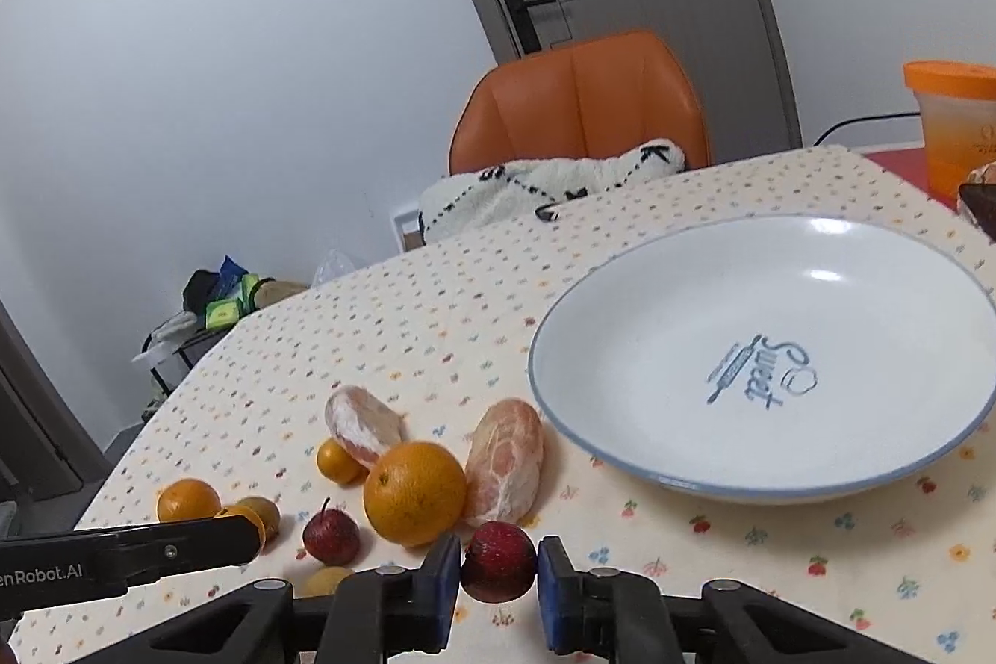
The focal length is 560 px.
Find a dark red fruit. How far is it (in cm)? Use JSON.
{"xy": [498, 562], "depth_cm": 12.8}
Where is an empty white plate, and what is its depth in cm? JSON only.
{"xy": [636, 308], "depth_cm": 28.0}
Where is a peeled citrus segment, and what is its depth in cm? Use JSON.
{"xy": [509, 473], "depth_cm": 21.4}
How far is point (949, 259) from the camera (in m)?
0.187
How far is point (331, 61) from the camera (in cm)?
143.7
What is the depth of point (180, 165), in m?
1.628
